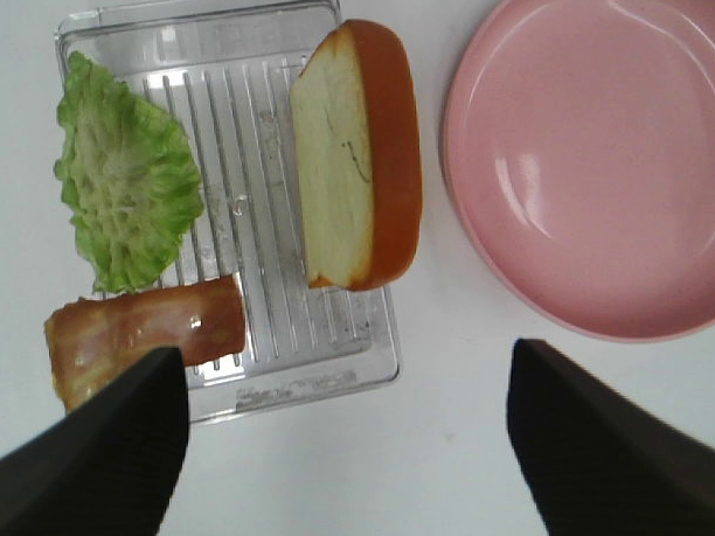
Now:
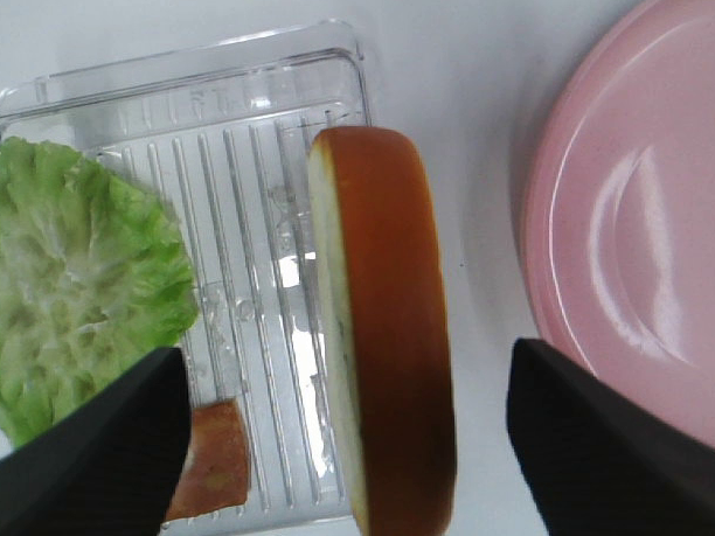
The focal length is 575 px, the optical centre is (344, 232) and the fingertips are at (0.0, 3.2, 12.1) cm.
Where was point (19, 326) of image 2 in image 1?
[86, 190]
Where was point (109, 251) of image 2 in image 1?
[134, 156]
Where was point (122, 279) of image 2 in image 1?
[144, 178]
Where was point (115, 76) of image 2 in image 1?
[148, 9]
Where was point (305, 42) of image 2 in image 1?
out of view
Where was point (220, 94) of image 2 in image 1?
[223, 35]
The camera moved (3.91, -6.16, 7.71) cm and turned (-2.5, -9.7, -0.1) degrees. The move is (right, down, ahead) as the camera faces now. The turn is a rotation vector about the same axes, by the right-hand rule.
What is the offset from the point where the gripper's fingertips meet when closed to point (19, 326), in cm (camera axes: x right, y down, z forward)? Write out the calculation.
Match in image 1: (86, 190)
Lens distortion: small
Corrected for the turn = (86, 190) rotated by (2.5, 9.7, 0.1) degrees = (195, 167)
Shift in x = 195 - 19 = 176 px
Pixels from centre = 195 - 344 = -149 px
Depth = (focal length · move right - pixels from centre · move ahead) / shift = (575 · 3.91 - (-149) · 7.71) / 176 = (2248.25 - (-1148.79)) / 176 = 3397.04 / 176 = 19.3 cm
Right of the camera = (x - centre x) · depth / focal length = (19 - 344) · 19.3 / 575 = -10.9 cm
Down from the camera = (y - centre y) · depth / focal length = (326 - 232) · 19.3 / 575 = 3.2 cm
Offset = (right, down, depth) - fingertips = (-10.9, 3.2, 19.3) - (0.0, 3.2, 12.1) = (-10.9, 0.0, 7.2) cm
Between the fingers? no
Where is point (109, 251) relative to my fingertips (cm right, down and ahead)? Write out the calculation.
Match in image 1: (134, 156)
Lens distortion: small
Corrected for the turn = (134, 156) rotated by (2.5, 9.7, 0.1) degrees = (238, 134)
Shift in x = 238 - 109 = 129 px
Pixels from centre = 238 - 344 = -106 px
Depth = (focal length · move right - pixels from centre · move ahead) / shift = (575 · 3.91 - (-106) · 7.71) / 129 = (2248.25 - (-817.26)) / 129 = 3065.51 / 129 = 23.8 cm
Right of the camera = (x - centre x) · depth / focal length = (109 - 344) · 23.8 / 575 = -9.7 cm
Down from the camera = (y - centre y) · depth / focal length = (251 - 232) · 23.8 / 575 = 0.8 cm
Offset = (right, down, depth) - fingertips = (-9.7, 0.8, 23.8) - (0.0, 3.2, 12.1) = (-9.7, -2.4, 11.7) cm
Between the fingers? no
